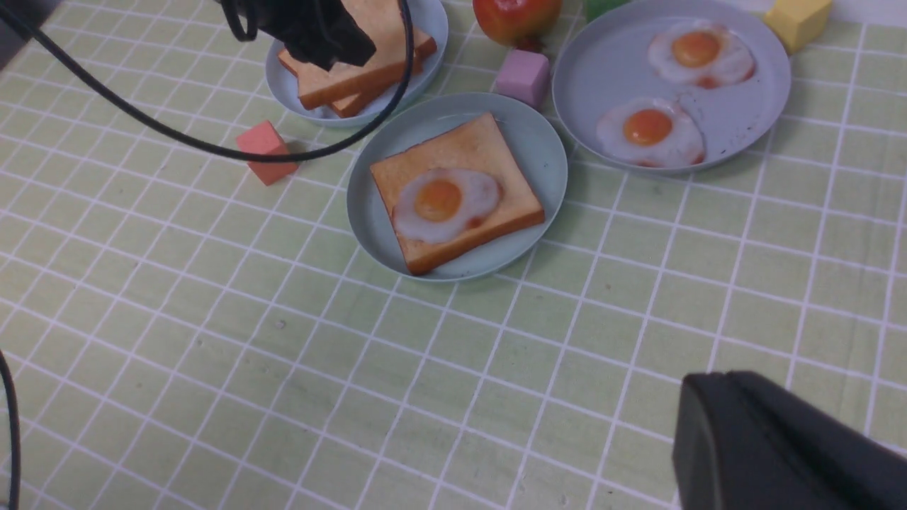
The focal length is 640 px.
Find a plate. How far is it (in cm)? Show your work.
Pixel: (436, 115)
Endpoints: (347, 209), (567, 165)
Apparent size = sqrt((567 - 347)^2 + (209 - 165)^2) = 224 px
True size: about 18.7 cm
Distance from the camera = focal length * true size / apparent size = 640 * 18.7 / 224 = 53.4 cm
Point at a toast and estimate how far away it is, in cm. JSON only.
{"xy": [470, 147], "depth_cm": 54.2}
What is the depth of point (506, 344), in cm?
47.1
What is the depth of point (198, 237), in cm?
58.4
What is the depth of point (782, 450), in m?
0.09
